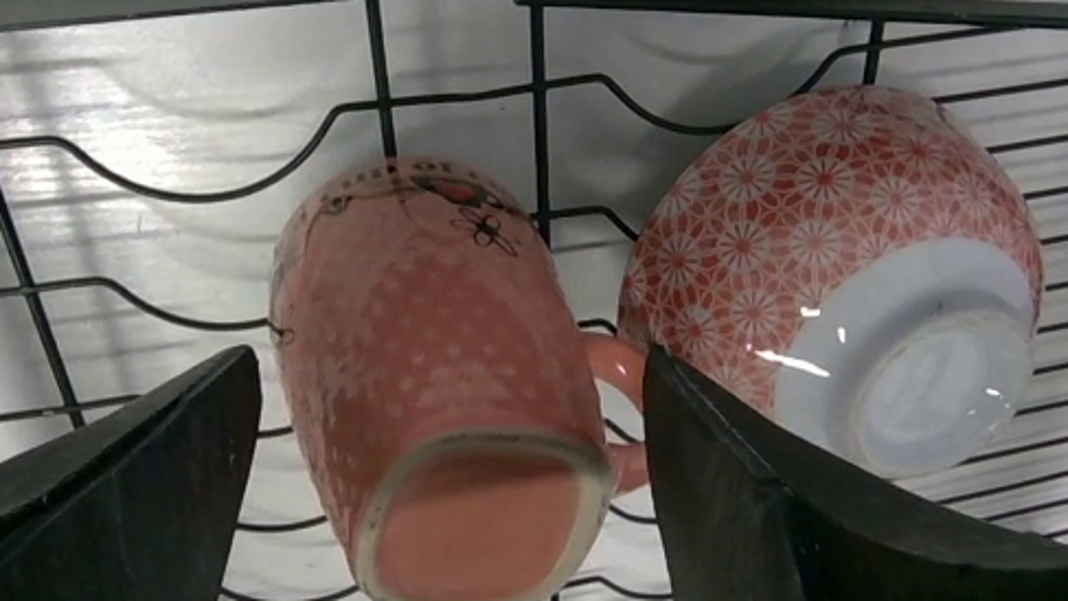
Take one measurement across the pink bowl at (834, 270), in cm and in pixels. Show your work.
Real span ~ 9.5 cm
Edges: (652, 216), (1036, 323)
Span in the image = sqrt((1036 - 652)**2 + (323 - 216)**2) = 399 px
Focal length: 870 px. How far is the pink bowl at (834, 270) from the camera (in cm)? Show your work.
Depth = focal length * real span / span in the image = 870 * 9.5 / 399 = 20.7 cm
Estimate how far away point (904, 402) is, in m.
0.202
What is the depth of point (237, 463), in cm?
13.6
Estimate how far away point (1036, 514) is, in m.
0.347
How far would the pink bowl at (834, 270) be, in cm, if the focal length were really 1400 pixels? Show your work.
Depth = focal length * real span / span in the image = 1400 * 9.5 / 399 = 33.3 cm
